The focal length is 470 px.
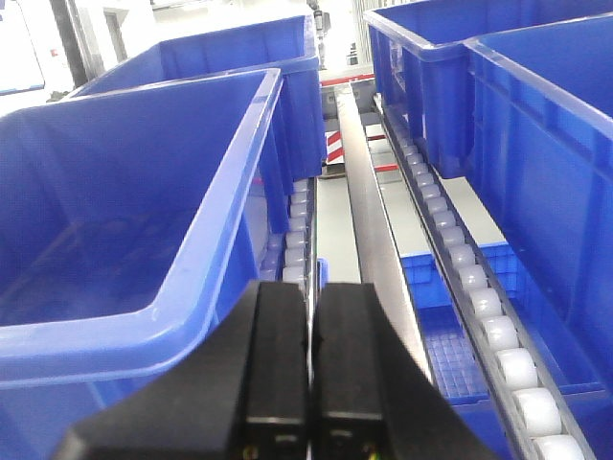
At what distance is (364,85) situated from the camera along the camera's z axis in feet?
3.455

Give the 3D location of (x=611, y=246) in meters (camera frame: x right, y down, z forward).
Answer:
(0.189, 0.023, 0.285)

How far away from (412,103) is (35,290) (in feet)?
1.741

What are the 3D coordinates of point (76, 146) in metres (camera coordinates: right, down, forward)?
(-0.277, -0.079, 0.600)

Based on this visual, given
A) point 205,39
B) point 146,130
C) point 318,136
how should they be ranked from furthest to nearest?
point 205,39
point 318,136
point 146,130

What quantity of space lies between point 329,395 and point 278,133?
49.4cm

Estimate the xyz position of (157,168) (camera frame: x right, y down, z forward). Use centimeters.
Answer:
(-17.7, -5.2, 60.8)

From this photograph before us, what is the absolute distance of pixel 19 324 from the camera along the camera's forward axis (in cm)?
46.9

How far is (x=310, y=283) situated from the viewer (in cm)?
48.1

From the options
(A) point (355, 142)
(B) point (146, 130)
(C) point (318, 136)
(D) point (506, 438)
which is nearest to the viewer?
(D) point (506, 438)

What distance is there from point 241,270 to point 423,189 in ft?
1.214

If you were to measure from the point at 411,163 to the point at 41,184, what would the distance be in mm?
496

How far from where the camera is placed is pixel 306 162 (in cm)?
67.1

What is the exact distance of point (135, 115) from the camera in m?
0.579

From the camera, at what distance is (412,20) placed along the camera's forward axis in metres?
0.924

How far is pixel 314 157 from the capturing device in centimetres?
66.9

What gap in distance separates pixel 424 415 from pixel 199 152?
552 millimetres

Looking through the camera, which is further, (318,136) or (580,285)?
(318,136)

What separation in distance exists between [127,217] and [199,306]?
50.2 centimetres

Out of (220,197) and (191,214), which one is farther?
(191,214)

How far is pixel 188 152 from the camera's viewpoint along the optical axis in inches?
23.50

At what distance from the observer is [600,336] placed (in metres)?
0.308

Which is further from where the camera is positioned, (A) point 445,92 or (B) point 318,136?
(B) point 318,136
